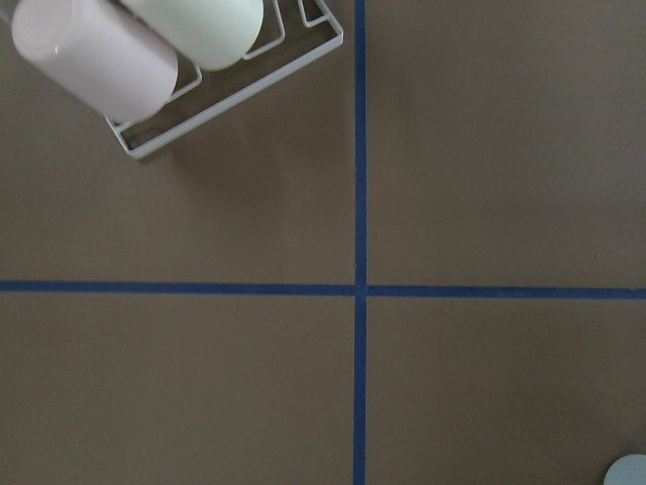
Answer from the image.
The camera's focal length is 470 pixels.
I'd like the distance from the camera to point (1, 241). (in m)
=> Somewhere near 0.418 meters.
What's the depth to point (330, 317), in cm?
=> Somewhere near 40.5 centimeters.
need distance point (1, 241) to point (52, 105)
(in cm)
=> The distance is about 13.4 centimeters.
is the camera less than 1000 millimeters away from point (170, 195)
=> Yes.
